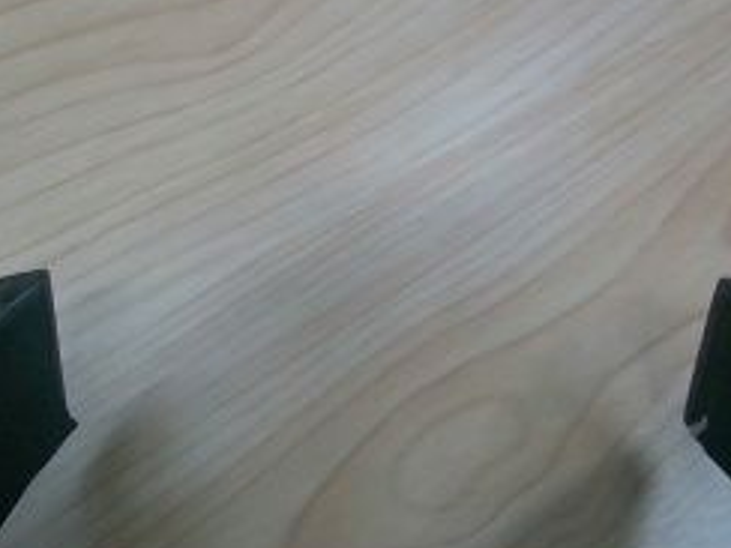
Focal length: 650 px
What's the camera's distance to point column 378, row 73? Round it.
14 centimetres
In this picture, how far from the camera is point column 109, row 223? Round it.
12 centimetres
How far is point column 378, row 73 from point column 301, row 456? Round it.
8 centimetres
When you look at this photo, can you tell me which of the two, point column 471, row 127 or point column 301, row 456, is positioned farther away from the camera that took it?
point column 471, row 127
